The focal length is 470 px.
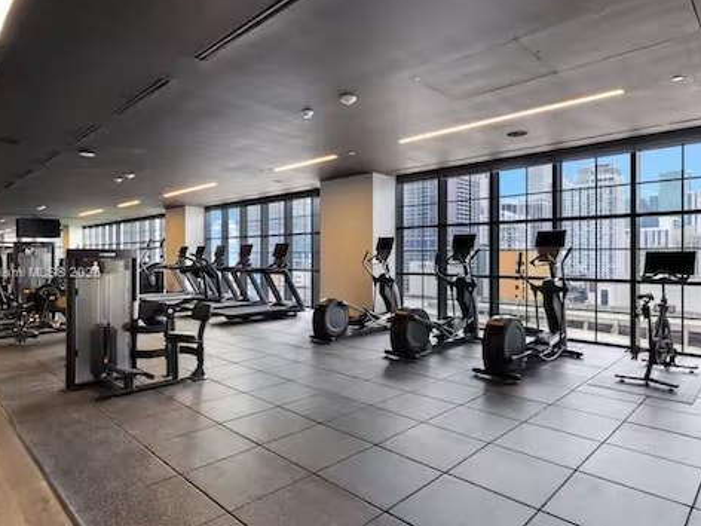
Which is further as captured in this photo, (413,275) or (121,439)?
(413,275)

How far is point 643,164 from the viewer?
266 inches

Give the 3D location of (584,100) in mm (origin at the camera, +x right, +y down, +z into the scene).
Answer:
(2603, -1805, 5085)

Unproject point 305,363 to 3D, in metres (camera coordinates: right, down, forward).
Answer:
(-0.59, 1.33, 6.16)

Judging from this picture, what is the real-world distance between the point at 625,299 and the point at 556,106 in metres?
3.46

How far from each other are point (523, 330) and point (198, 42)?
4.66 meters

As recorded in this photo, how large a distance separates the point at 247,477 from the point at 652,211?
21.9 feet

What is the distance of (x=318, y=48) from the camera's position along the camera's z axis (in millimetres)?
3957

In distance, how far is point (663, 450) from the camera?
3.27 meters

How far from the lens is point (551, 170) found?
773 cm

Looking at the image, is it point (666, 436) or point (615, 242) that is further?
point (615, 242)

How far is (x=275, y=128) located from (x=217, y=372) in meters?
3.27

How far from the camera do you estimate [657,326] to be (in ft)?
18.1

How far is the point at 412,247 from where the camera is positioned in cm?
996

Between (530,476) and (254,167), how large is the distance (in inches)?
295

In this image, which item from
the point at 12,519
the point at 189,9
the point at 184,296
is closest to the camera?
the point at 12,519

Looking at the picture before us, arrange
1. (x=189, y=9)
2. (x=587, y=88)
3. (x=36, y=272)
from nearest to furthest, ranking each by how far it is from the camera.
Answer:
(x=189, y=9) < (x=587, y=88) < (x=36, y=272)

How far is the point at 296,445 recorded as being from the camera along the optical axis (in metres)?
3.47

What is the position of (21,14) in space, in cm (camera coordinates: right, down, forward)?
(-235, -178, 350)

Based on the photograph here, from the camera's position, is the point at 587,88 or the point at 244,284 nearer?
the point at 587,88

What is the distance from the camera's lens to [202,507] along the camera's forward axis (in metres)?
2.64

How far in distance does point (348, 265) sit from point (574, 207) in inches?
181

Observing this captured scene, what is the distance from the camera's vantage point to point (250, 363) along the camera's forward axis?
620 centimetres
